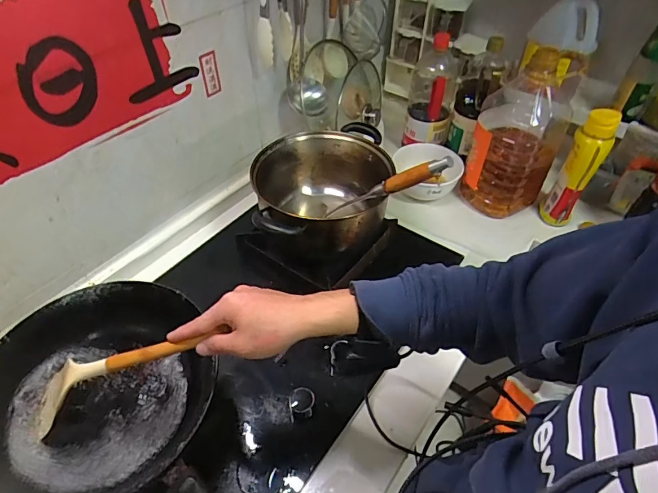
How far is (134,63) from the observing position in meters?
0.64

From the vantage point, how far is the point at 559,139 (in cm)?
81.7

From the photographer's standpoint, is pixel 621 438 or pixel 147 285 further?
pixel 147 285

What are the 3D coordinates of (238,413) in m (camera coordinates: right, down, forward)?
(-0.134, 0.250, 0.627)

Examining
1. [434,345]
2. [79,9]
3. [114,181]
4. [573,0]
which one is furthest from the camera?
[573,0]

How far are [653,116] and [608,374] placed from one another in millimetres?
904

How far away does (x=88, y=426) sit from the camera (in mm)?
552

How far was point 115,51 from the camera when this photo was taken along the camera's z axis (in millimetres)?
611

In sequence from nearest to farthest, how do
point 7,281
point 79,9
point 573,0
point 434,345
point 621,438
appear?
point 621,438 → point 434,345 → point 79,9 → point 7,281 → point 573,0

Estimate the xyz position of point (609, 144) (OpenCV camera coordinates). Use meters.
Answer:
(0.529, -0.192, 0.792)

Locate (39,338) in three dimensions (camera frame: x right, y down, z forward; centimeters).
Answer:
(-40.2, 12.8, 58.4)

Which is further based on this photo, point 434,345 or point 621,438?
point 434,345

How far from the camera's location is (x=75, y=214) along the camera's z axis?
2.212 feet

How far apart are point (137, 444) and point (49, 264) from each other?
0.33 m

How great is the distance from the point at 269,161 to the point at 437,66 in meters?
0.51

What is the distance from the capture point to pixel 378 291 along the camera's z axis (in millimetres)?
457

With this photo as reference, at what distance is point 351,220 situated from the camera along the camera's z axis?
671 mm

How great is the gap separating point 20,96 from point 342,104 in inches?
23.48

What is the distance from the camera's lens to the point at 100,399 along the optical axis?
58.0cm

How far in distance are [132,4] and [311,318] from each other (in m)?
0.52

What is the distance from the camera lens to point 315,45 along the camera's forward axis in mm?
930

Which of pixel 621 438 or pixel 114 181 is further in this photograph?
pixel 114 181

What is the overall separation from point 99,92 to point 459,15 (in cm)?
83.3
